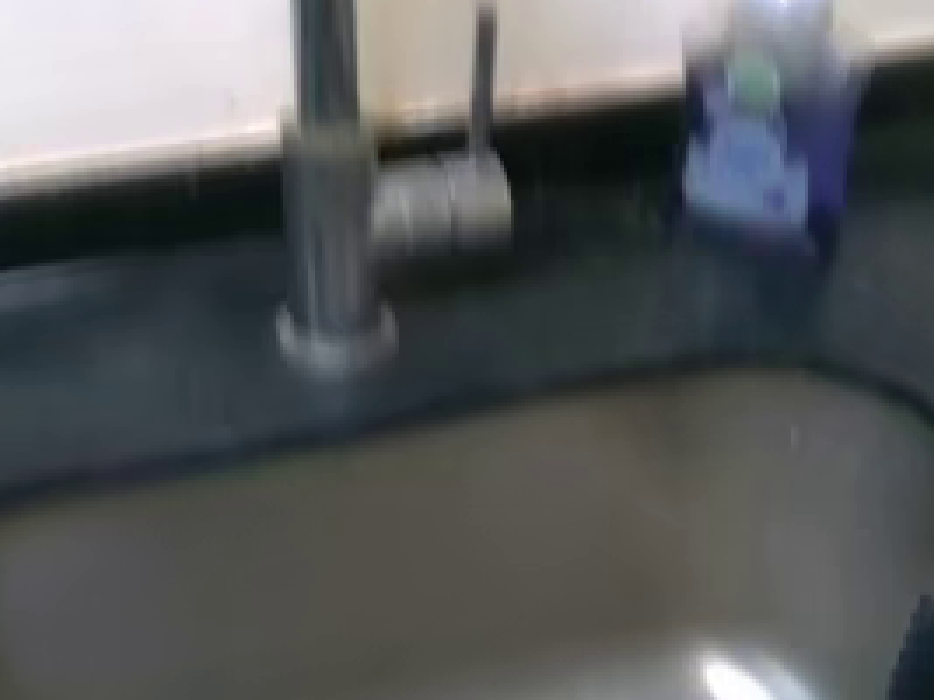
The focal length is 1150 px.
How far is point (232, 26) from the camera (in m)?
0.539
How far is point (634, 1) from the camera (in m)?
0.596
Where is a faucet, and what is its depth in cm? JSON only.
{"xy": [379, 211], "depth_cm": 46.2}
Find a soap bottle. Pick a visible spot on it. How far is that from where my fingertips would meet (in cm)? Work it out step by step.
Where the fingertips would meet: at (341, 631), depth ≈ 9.7 cm
Soap bottle: at (774, 78), depth ≈ 51.9 cm
Ahead = object depth − fingertip depth = 51.9 − 9.7 = 42.2 cm
Right of the fingertips ≈ 19.8 cm
Down from the fingertips ≈ -10.1 cm
Distance = √(ahead² + right² + down²) = √(42.2² + 19.8² + (-10.1)²) = 47.7 cm
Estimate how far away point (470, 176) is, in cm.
47.3
